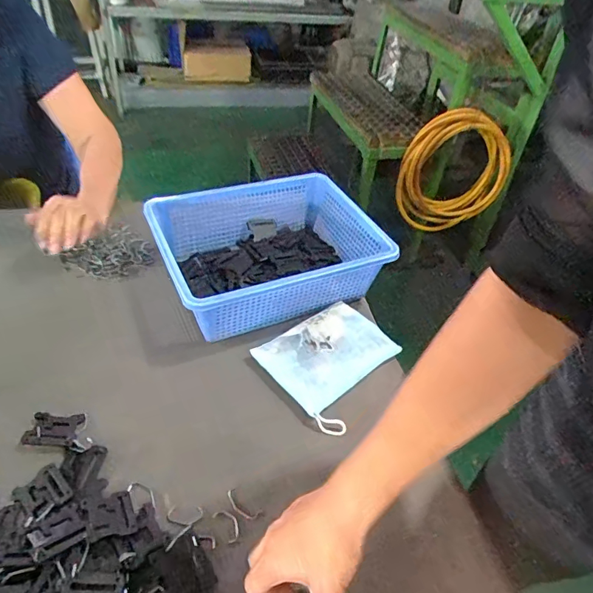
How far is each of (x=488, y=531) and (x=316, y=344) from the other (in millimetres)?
274

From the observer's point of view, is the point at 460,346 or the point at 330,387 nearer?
the point at 460,346

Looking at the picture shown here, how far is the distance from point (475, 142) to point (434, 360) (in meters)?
2.662

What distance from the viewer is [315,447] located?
51.0cm

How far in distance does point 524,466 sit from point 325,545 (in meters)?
0.241

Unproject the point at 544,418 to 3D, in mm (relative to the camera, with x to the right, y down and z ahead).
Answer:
(215, 106, 393)

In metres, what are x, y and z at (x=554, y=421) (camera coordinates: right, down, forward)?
(0.217, 0.105, 0.382)

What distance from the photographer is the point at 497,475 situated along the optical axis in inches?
18.33

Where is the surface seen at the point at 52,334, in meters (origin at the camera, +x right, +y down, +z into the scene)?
(-0.366, 0.057, 0.680)

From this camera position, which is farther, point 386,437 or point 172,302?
point 172,302

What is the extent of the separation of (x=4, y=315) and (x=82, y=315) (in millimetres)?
100

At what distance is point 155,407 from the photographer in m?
0.535

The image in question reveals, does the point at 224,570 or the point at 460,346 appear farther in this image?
the point at 224,570

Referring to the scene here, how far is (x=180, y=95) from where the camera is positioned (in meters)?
2.646

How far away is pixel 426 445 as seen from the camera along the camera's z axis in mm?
312

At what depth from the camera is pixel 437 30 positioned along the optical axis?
246.5 cm

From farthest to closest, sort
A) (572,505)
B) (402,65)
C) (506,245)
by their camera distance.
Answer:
(402,65) > (506,245) > (572,505)

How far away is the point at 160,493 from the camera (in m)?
0.455

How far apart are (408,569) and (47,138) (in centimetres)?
94.5

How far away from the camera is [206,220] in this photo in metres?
0.713

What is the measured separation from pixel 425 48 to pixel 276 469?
255.9 cm

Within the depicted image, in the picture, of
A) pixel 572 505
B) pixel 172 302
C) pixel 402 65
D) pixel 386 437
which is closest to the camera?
pixel 386 437

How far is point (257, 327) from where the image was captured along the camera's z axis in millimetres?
625
